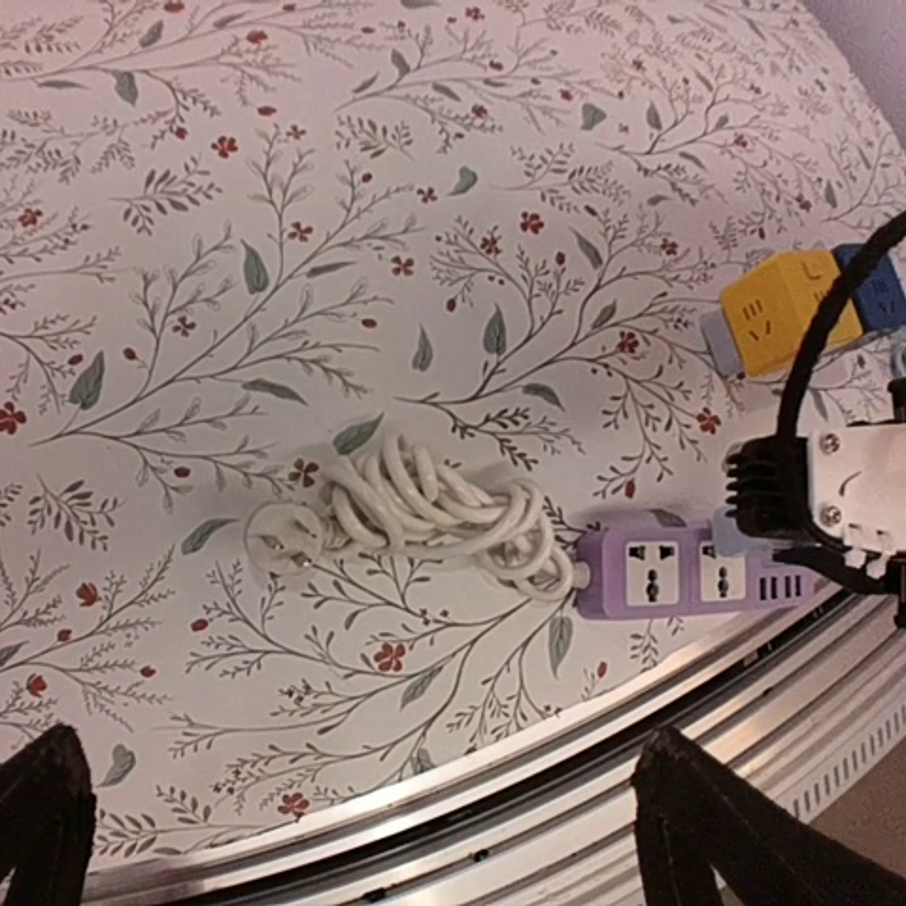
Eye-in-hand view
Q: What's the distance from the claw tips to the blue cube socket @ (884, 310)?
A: about 16.5 inches
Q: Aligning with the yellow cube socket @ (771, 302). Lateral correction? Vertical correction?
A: right 9.3 inches, up 1.1 inches
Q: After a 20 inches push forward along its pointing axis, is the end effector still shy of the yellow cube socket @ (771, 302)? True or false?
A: false
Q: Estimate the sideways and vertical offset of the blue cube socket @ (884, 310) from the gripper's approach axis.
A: right 13.0 inches, up 1.3 inches
